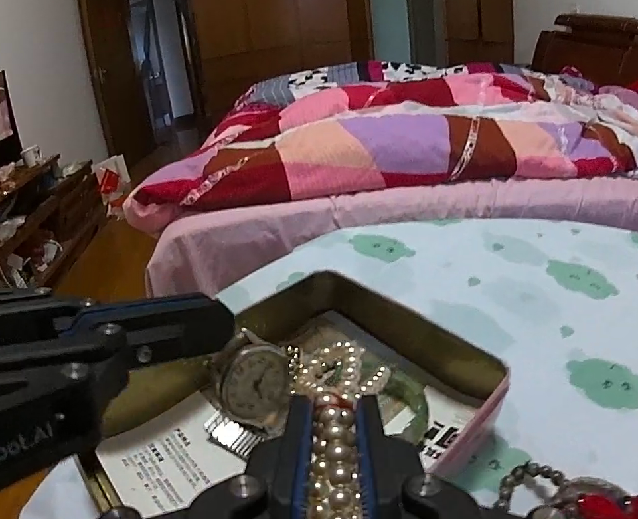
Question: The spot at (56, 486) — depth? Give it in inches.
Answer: 7.0 in

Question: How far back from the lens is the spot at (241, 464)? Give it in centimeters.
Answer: 19.3 cm

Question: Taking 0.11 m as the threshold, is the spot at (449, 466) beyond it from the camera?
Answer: Yes

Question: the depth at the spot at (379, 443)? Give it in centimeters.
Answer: 9.0 cm

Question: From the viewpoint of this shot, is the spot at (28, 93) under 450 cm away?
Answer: Yes

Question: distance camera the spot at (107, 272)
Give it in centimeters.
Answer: 169.0 cm

